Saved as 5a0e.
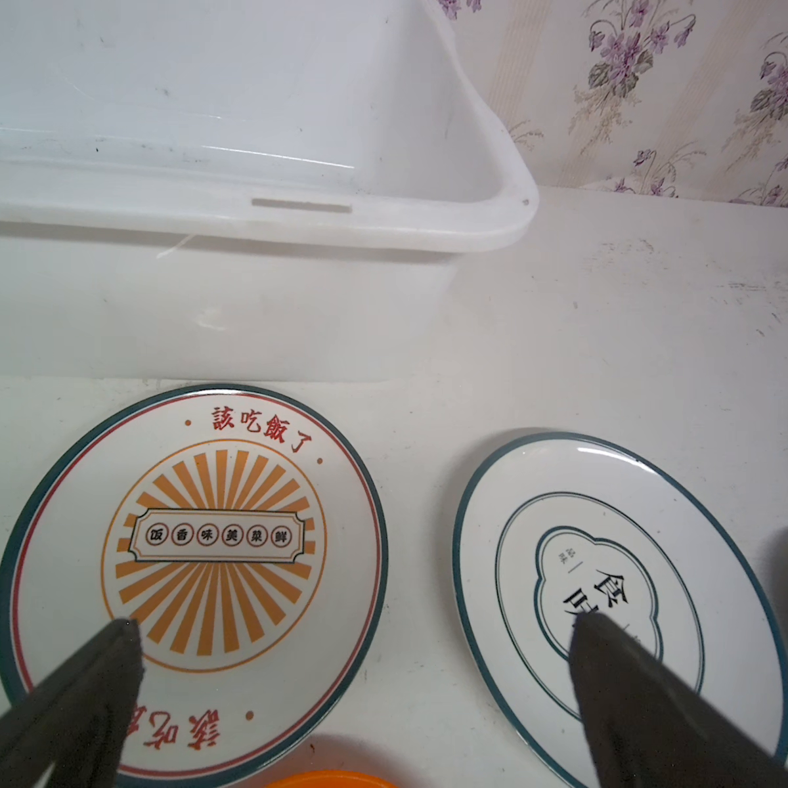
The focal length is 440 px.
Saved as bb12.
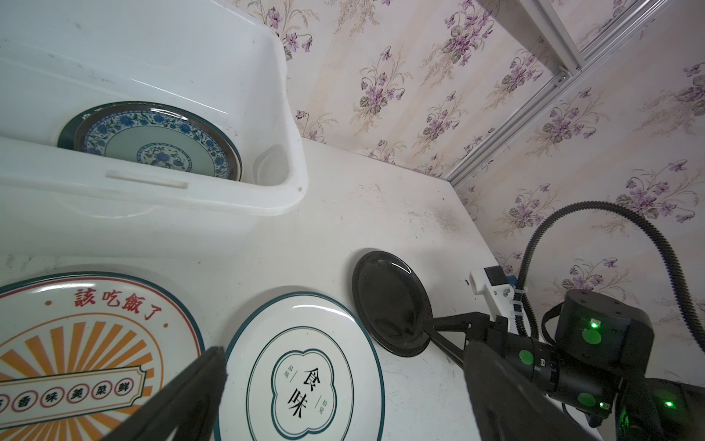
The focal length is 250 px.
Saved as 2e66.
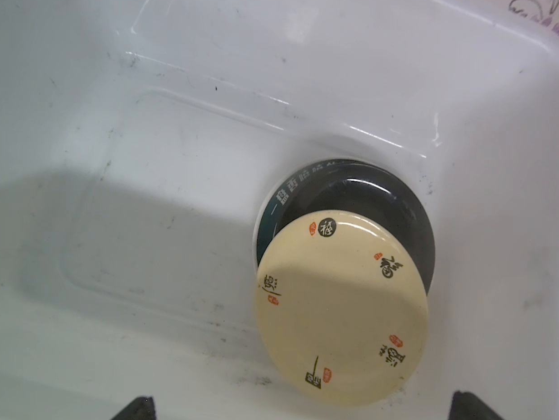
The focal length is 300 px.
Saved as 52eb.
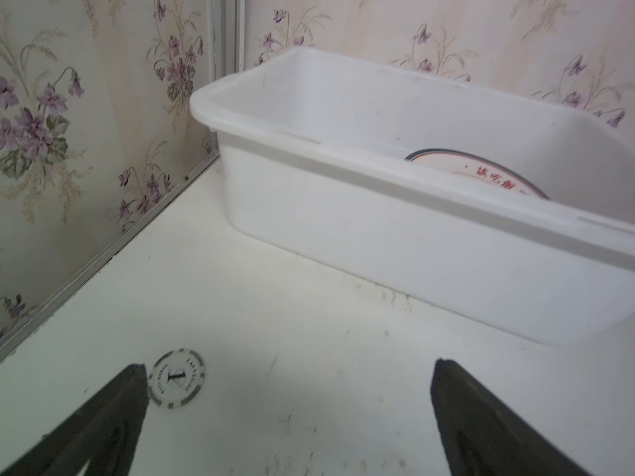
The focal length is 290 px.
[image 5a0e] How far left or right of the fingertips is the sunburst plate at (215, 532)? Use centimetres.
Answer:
7.3 cm left
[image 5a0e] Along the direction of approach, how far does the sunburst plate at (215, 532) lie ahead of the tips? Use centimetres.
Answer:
about 11.5 cm
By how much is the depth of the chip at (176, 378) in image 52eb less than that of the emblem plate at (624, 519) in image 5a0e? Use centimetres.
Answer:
5.2 cm
